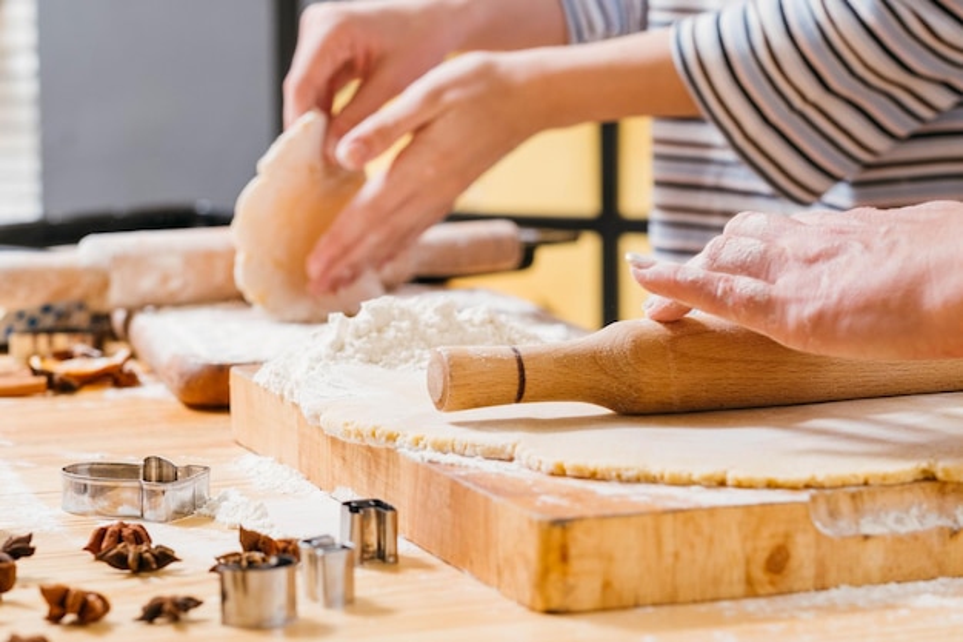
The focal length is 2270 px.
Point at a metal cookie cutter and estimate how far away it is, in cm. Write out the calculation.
Pixel: (136, 488)
Edges: (63, 488), (208, 490)
Apparent size = √((208 − 63)² + (490 − 488)²) = 145 px
True size ≈ 6.6 cm
Depth = focal length × true size / apparent size = 2270 × 6.6 / 145 = 103.3 cm
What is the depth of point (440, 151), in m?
1.44
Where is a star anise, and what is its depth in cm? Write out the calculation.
Pixel: (137, 558)
Edges: (97, 556), (179, 558)
Apparent size = √((179 − 97)² + (558 − 556)²) = 82 px
True size ≈ 3.5 cm
Depth = focal length × true size / apparent size = 2270 × 3.5 / 82 = 96.9 cm
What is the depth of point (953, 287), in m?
0.96
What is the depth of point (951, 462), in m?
0.97
